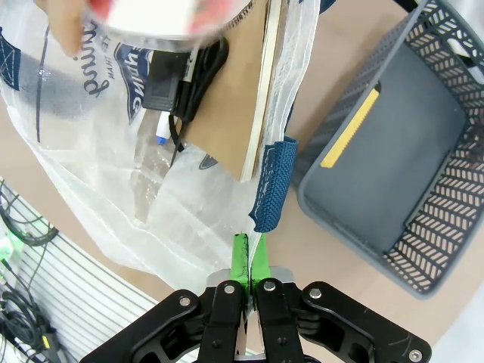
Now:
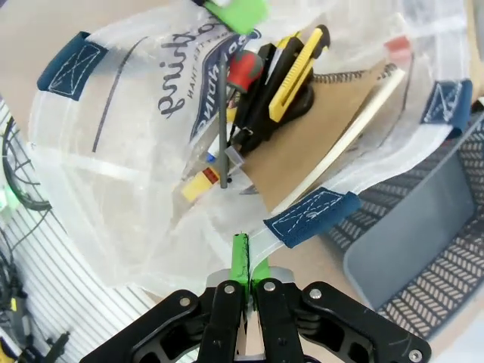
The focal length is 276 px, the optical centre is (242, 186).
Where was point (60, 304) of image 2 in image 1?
[86, 329]
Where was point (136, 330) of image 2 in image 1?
on the gripper
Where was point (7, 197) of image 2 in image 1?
[12, 242]
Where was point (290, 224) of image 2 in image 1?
moved
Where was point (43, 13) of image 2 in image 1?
out of view
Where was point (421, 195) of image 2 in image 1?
[398, 114]
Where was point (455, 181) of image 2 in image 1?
[433, 90]
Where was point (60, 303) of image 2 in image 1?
[86, 328]
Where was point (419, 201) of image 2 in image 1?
[397, 121]
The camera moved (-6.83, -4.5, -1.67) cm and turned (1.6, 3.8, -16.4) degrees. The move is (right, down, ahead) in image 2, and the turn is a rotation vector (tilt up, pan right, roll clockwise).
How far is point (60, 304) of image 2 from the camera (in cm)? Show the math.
In image 1: (86, 329)
Lens distortion: too large to triangulate
Depth by eye ≈ 52.5 cm
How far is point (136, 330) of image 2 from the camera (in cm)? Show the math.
In image 1: it moves with the camera, so can't triangulate
Depth by eye ≈ 8.0 cm
